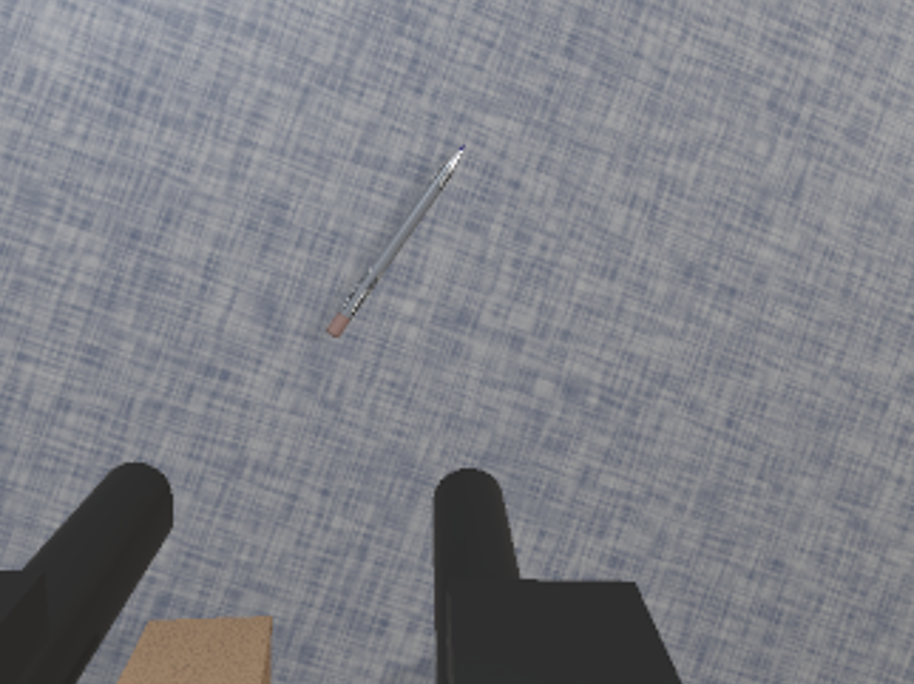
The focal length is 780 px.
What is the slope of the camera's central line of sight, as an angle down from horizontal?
79 degrees

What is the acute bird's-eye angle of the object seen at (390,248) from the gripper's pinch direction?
56 degrees

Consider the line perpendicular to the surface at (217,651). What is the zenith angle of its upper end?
90 degrees

